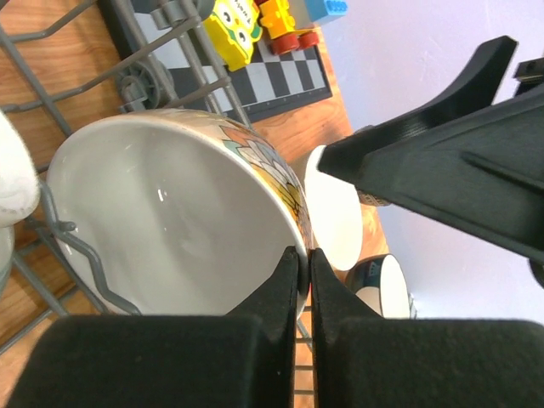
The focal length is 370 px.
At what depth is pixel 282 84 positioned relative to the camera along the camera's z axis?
381 mm

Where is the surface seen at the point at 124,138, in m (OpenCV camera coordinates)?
(-0.056, -0.025, 0.146)

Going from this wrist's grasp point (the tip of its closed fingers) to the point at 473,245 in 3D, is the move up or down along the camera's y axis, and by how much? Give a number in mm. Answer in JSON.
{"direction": "down", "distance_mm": 54}

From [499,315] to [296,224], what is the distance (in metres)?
0.708

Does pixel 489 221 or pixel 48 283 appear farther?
pixel 48 283

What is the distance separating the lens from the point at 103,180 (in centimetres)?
16.1

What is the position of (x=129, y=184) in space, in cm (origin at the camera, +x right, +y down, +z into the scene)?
(-6.2, -0.8, 16.8)

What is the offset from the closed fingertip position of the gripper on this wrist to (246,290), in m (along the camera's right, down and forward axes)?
(-0.025, 0.021, 0.027)

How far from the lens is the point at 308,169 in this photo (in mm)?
305

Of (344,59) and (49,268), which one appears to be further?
(344,59)

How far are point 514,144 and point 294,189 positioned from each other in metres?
0.078

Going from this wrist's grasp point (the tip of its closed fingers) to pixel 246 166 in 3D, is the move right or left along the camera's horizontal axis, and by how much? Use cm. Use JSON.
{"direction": "left", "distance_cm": 2.2}

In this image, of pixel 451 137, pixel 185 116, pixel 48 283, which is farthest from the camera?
pixel 48 283

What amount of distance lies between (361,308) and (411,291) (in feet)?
2.323

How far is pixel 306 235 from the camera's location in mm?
136

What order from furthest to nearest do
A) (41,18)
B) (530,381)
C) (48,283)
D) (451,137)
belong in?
1. (41,18)
2. (48,283)
3. (451,137)
4. (530,381)

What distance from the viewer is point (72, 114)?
21.3 centimetres

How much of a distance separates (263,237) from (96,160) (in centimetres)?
7.4

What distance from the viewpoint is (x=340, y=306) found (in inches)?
3.30

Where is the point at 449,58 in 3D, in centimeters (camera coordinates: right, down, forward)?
(27.4, -22.6, 54.2)

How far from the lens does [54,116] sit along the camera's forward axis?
201 mm

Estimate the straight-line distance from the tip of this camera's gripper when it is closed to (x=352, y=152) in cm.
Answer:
5.6

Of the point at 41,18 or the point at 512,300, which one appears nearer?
the point at 41,18

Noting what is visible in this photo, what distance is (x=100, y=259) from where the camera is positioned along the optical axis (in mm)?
177

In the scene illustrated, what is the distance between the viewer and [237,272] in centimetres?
17.9

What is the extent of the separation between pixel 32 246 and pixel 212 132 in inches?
4.56

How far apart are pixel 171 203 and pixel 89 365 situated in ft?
0.490
